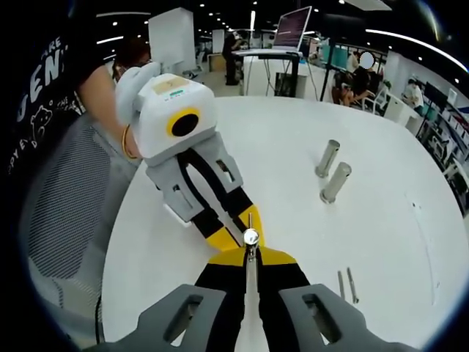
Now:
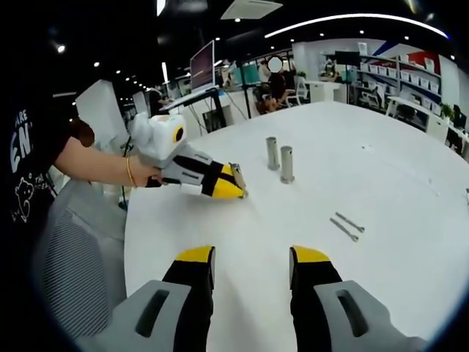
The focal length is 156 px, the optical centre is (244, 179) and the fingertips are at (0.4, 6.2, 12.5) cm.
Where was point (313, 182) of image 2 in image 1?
[350, 218]
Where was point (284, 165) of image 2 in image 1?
[333, 183]
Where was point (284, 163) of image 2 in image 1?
[335, 180]
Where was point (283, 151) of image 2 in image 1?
[341, 167]
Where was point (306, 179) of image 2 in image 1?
[345, 209]
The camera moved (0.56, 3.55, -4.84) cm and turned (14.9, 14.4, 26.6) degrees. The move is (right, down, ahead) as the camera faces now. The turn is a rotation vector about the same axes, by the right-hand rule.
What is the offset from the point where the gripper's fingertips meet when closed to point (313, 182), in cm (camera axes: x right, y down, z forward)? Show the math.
Match in image 1: (350, 218)
Lens distortion: too large to triangulate
Depth ≈ 25.7 cm
Right of the camera ≈ 12.2 cm
Down from the camera ≈ 0.7 cm
From the fingertips = (right, down, depth) − fingertips = (12.2, 0.7, 25.7) − (0.4, 6.2, 12.5) = (11.8, -5.5, 13.2) cm
Between the fingers? no
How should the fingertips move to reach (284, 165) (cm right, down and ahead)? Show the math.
Match in image 1: (333, 183)
Lens distortion: too large to triangulate
Depth ≈ 25.4 cm
Right of the camera ≈ 6.7 cm
Down from the camera ≈ -2.2 cm
From the fingertips = (right, down, depth) − fingertips = (6.7, -2.2, 25.4) − (0.4, 6.2, 12.5) = (6.3, -8.4, 12.9) cm
Between the fingers? no
